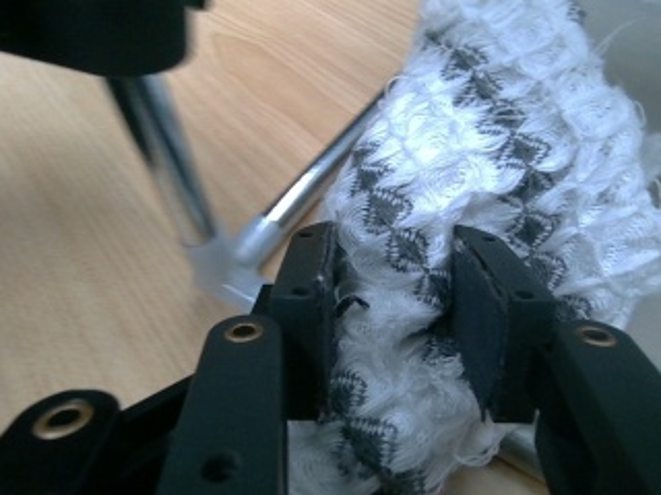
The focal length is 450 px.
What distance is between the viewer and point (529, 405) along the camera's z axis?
0.232 ft

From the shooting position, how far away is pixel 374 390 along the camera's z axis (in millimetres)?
82

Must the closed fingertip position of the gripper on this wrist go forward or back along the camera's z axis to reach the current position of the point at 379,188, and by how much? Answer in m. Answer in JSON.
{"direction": "back", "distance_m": 0.019}

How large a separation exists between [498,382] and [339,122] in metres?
0.13

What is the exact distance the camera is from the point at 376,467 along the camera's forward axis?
76 mm

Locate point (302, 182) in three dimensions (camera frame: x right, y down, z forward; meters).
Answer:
(-0.009, -0.023, 0.158)

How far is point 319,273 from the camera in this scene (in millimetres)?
79

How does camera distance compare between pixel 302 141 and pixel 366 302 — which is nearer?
pixel 366 302

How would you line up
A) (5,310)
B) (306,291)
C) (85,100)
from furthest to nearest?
(85,100), (5,310), (306,291)

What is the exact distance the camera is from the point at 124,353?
0.404 ft

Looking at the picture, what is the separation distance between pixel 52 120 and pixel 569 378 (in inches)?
8.05

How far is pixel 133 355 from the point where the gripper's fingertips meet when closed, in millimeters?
72

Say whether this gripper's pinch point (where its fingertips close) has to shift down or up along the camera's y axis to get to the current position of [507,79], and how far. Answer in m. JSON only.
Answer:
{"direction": "up", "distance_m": 0.044}

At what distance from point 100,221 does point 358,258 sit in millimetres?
103

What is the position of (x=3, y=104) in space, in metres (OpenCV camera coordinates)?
(-0.137, -0.060, 0.194)

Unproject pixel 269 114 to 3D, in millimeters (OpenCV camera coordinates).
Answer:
(-24, -54, 183)

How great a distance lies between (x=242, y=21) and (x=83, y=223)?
0.14 metres

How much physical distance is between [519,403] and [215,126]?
0.495 feet

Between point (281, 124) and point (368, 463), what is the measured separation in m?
0.14

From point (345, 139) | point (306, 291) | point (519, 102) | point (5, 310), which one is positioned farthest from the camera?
point (345, 139)

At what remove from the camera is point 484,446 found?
8.5cm

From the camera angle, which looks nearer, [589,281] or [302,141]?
[589,281]

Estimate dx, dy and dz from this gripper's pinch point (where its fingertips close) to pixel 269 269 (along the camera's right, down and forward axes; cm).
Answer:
(-3.3, 0.0, 2.6)

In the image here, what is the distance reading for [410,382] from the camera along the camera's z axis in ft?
0.28

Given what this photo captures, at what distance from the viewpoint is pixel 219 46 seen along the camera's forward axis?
0.22 metres

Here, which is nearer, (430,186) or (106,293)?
(430,186)

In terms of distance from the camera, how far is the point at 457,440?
0.08 metres
